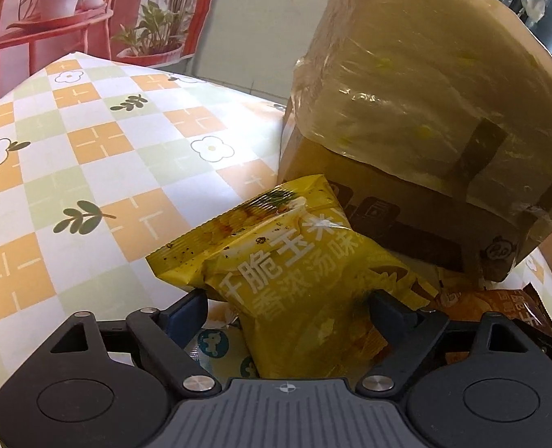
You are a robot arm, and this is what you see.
Distance from camera: which is greater, the checked tablecloth at column 70, row 174 or the spot at column 188, row 277?
=> the checked tablecloth at column 70, row 174
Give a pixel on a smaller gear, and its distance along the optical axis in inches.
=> not in view
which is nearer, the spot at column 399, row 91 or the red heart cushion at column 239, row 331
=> red heart cushion not found
Where in the image can you see the yellow corn-crisp packet?
=> column 302, row 288
Tell me if the spot at column 253, row 294 is nearer to the camera than 10in. Yes or no?
=> yes
How much extra distance from the camera does the spot at column 186, row 48 have compared with the spot at column 141, row 323?
=> 40.1in
